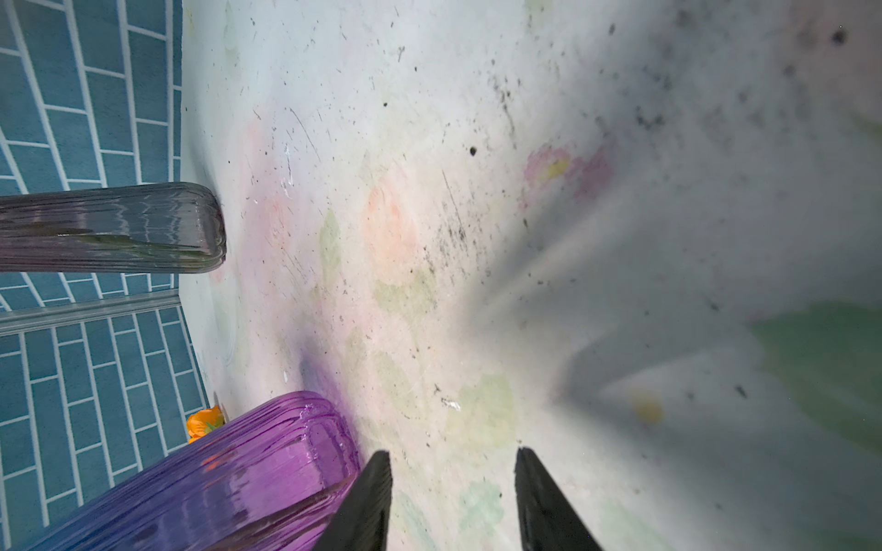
Left or right of the gripper: the dark vase at <139, 228>?
Left
Along the line the hand is pointing, how far ahead of the fingertips does the dark vase at <139, 228> lie?
About 270 millimetres
